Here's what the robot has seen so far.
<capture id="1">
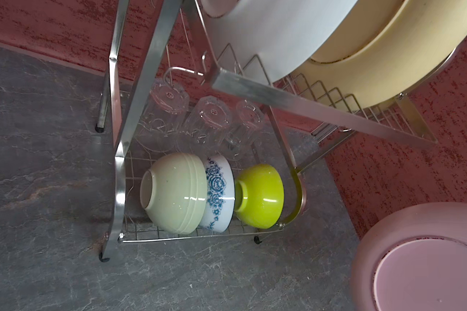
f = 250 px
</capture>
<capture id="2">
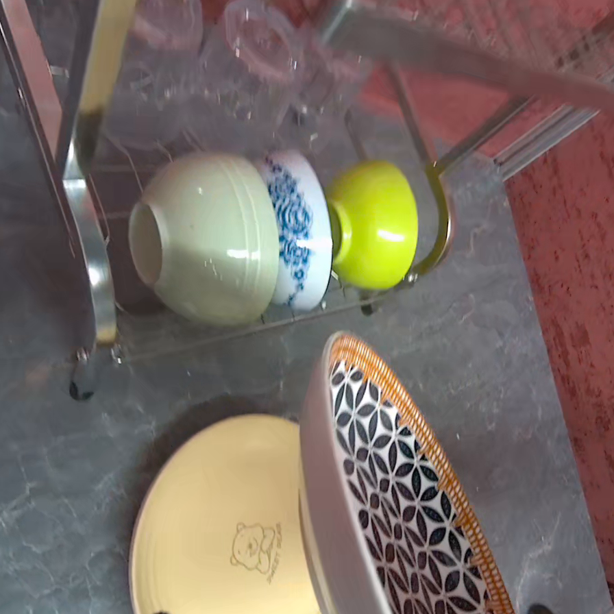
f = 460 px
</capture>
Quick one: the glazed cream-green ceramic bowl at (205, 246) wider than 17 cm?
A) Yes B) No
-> B)
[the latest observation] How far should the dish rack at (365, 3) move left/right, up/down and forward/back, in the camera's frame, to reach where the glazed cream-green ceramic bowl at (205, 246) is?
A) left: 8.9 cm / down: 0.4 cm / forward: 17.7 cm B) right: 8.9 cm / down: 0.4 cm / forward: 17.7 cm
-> A)
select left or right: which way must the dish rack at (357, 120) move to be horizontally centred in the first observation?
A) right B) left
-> B)
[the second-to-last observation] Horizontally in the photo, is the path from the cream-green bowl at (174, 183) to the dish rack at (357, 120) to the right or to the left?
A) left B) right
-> B)
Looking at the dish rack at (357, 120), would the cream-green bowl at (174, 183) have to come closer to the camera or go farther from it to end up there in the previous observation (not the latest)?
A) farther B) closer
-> B)
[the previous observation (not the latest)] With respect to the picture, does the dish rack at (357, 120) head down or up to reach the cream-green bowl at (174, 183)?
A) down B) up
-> A)
